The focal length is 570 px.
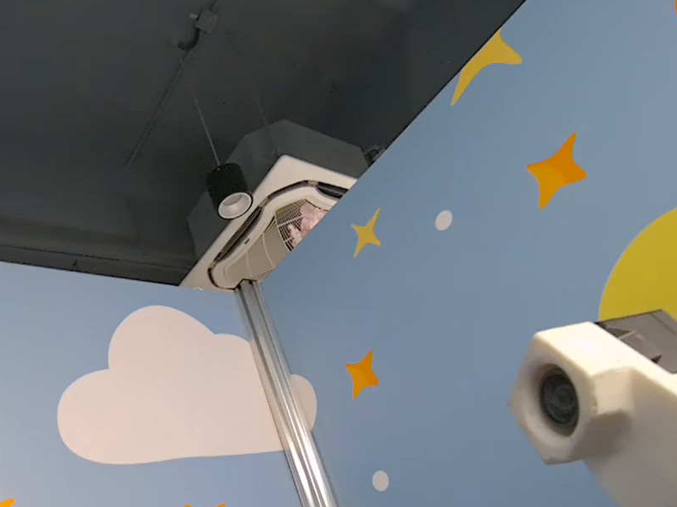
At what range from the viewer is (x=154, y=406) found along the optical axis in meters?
0.622

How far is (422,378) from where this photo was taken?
0.659 metres

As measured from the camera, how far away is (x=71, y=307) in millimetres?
617

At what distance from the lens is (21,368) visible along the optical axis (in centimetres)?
53.8

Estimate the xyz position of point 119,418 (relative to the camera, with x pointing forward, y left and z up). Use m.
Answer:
(0.582, 0.246, -0.171)

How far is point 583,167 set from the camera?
590 millimetres

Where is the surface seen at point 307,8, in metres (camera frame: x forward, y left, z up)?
(2.310, 0.142, 0.797)

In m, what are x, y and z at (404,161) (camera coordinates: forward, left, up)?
(0.704, -0.068, 0.088)

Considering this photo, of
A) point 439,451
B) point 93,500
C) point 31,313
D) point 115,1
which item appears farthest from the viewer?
point 115,1

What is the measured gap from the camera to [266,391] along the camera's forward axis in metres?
0.754

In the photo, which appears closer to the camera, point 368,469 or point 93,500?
point 93,500

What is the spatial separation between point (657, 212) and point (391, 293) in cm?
26.4

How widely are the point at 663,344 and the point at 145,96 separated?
2359mm

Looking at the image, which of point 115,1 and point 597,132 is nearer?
point 597,132

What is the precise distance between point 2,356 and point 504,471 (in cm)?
53.5

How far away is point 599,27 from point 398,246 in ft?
0.840

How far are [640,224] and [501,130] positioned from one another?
6.28 inches

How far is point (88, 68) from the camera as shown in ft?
6.994

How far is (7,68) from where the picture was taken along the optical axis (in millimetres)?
2003

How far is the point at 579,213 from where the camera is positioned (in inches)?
23.05

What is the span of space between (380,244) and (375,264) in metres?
0.023

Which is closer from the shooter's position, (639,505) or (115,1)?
(639,505)

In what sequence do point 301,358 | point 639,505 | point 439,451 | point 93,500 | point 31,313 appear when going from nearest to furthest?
point 639,505, point 93,500, point 31,313, point 439,451, point 301,358
